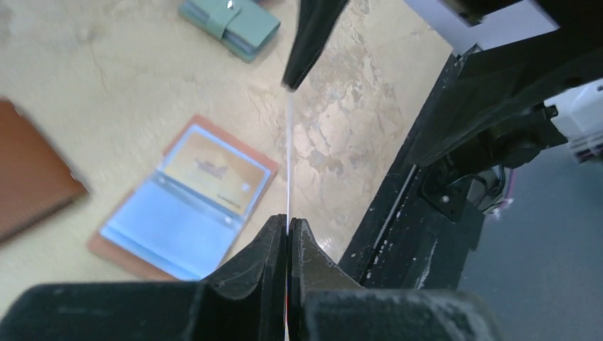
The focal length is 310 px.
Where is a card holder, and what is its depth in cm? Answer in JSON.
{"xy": [242, 25], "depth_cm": 36.0}
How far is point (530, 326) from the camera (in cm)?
40.7
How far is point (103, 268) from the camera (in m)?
0.251
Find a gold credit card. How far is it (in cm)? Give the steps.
Pixel: (214, 170)
Endpoints: (177, 149), (255, 192)
Span in pixels = √((255 − 177)² + (192 − 149)²) = 89 px
Real span ≈ 8.8 cm
Distance from the camera = focal length × real span / span in pixels = 310 × 8.8 / 89 = 30.7 cm
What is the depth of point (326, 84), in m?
0.420
